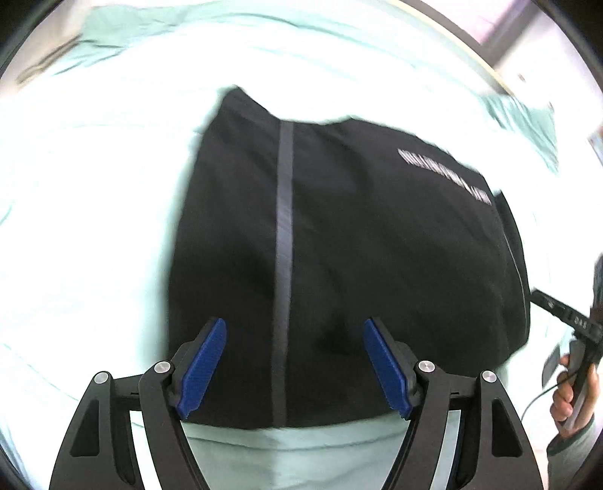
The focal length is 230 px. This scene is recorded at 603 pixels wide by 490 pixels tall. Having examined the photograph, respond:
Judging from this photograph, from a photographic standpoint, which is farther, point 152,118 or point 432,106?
point 432,106

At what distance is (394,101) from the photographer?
0.449m

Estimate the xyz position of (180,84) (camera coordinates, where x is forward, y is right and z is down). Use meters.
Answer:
(0.284, -0.206, -0.298)

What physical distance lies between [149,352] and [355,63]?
28.97 inches

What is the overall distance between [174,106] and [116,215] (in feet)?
0.639

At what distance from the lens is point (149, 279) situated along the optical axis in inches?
7.53

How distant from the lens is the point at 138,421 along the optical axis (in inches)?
5.30

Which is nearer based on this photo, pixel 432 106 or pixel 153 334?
pixel 153 334

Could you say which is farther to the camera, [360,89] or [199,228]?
[360,89]

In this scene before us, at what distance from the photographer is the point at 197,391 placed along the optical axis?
71mm

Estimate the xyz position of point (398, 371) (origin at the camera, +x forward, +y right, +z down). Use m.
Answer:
(0.073, 0.037, 0.043)

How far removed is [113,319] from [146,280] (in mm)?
55

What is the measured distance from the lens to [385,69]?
487mm

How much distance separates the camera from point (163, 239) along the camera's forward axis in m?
0.209

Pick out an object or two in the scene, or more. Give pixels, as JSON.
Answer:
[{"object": "pale mint sheet", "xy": [94, 226]}, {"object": "black garment", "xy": [339, 245]}]

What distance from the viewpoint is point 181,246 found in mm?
190

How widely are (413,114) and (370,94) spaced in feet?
0.427

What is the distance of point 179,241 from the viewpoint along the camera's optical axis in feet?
0.631
